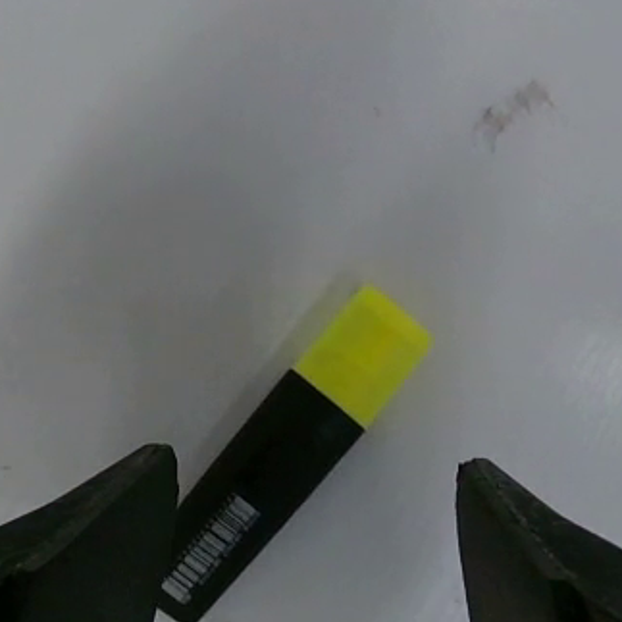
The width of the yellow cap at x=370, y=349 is 2.7 cm.
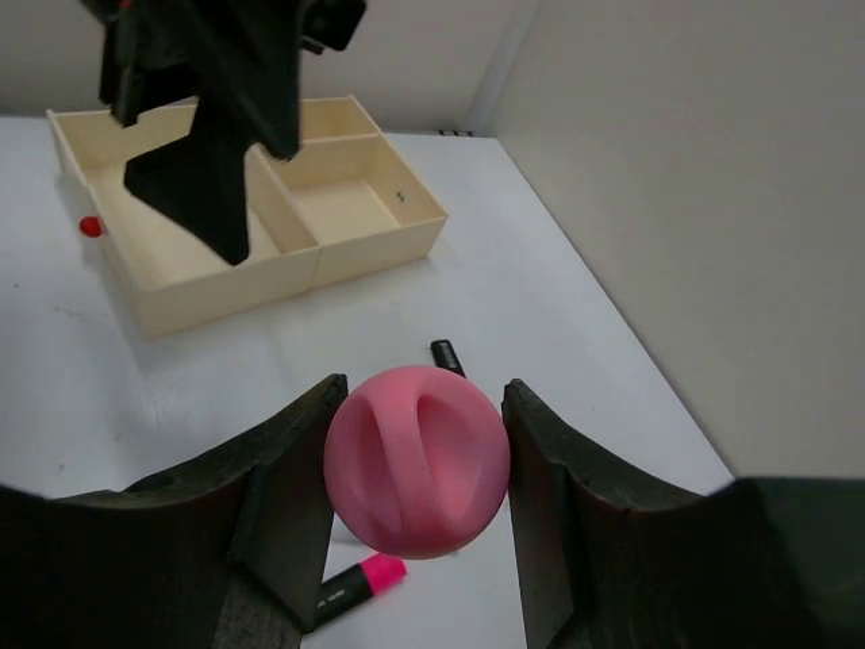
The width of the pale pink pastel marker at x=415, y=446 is 4.0 cm.
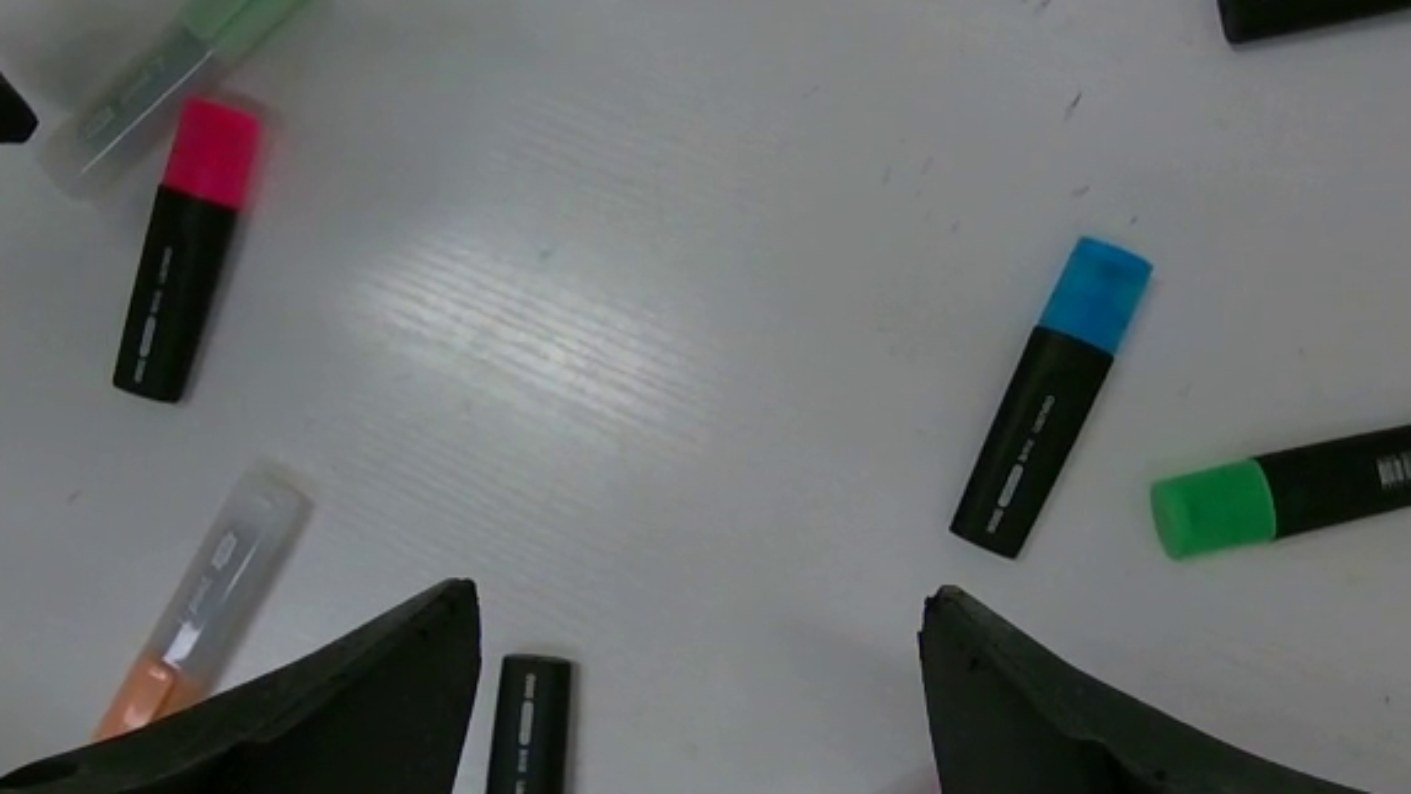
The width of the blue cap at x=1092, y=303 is 2.5 cm.
